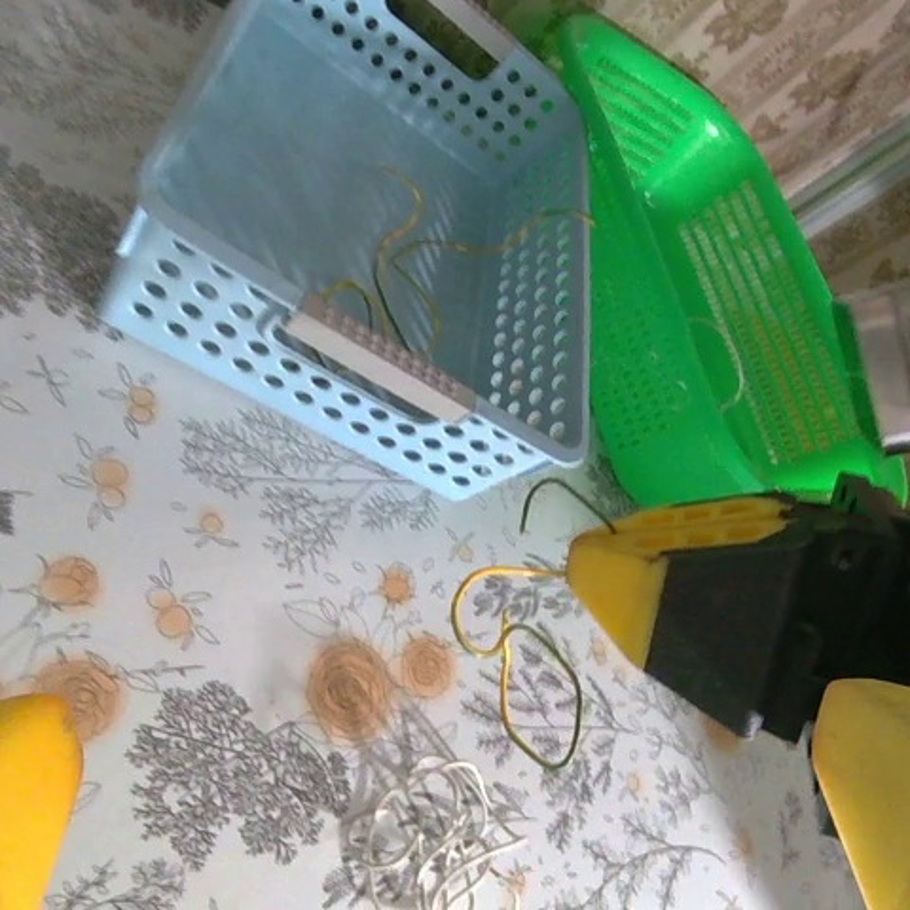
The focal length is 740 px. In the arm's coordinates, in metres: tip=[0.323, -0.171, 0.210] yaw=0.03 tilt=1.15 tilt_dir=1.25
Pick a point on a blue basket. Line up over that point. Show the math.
Blue basket: at (389, 370)
Going straight down, the gripper lands at: (63, 845)
Offset right in the picture ≈ 0.056 m
Offset up in the picture ≈ 0.154 m
Picture right, in the arm's axes = (cos(yaw), sin(yaw)) = (cos(0.03), sin(0.03)) = (1.000, 0.030)
Picture up, in the arm's axes = (-sin(yaw), cos(yaw)) = (-0.030, 1.000)
Move = offset right × picture right + offset up × picture up = 0.056 × (1.000, 0.030) + 0.154 × (-0.030, 1.000) = (0.051, 0.156) m
Goal = tip + move = (0.323, -0.171) + (0.051, 0.156) = (0.374, -0.015) m
Distance to move = √(0.051² + 0.156²) = 0.164 m
Lined up already (within 0.02 m)? 0.164 ≥ 0.02, so no
